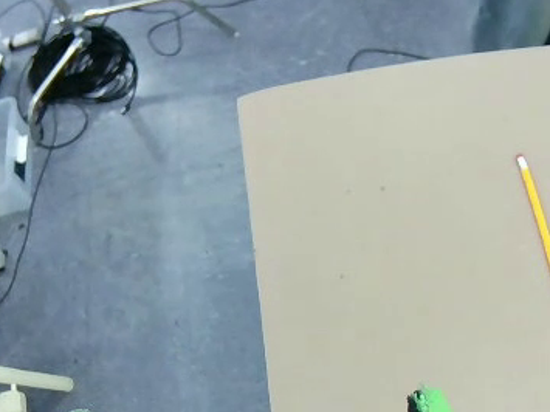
Operator: Guess how far pixel 31,5 is from the lens. (in m)
Robot: 2.21 m
Operator: how far behind pixel 138,384, depth-wise, is pixel 14,203 (m)?
Robot: 0.29 m
Operator: Determine whether pixel 417,81 or pixel 137,147 is closer to the camera.
Robot: pixel 417,81
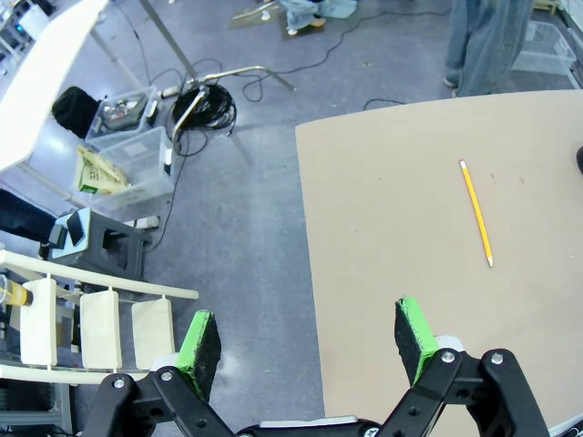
Operator: Guess how far pixel 364,13 is from the lens. (in m)
Robot: 1.91 m
Operator: how far behind pixel 97,343, depth-wise, is pixel 113,191 (m)?
Robot: 0.65 m
Operator: Determine whether pixel 436,323 or pixel 209,309 is closer to the camera.
Robot: pixel 436,323
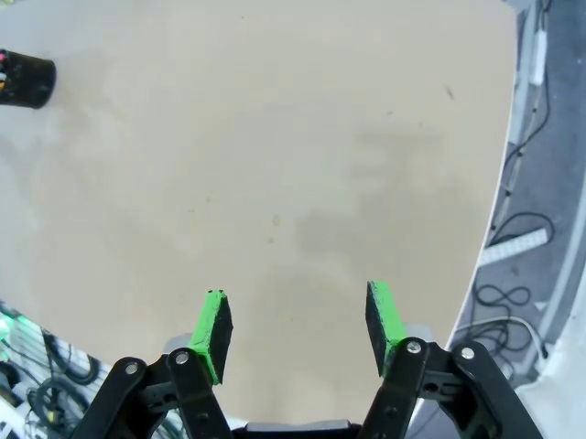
Operator: Guess how far pixel 478,121 is from the lens. (in m)
Robot: 0.29 m
Operator: how far behind pixel 175,113, depth-wise, is pixel 532,96 (m)?
Robot: 0.71 m
Operator: Determine whether pixel 520,212 or pixel 90,289 is closer to the camera.
Robot: pixel 90,289
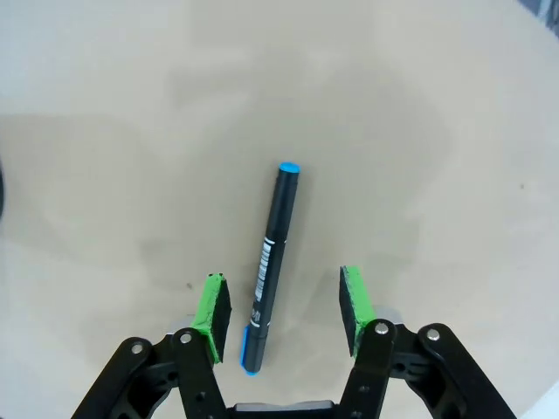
Operator: Guess how far pixel 510,257 is from the lens. (in m)
Robot: 0.16 m
Operator: Determine whether pixel 387,224 or pixel 190,91 is closer to the camera.
Robot: pixel 190,91
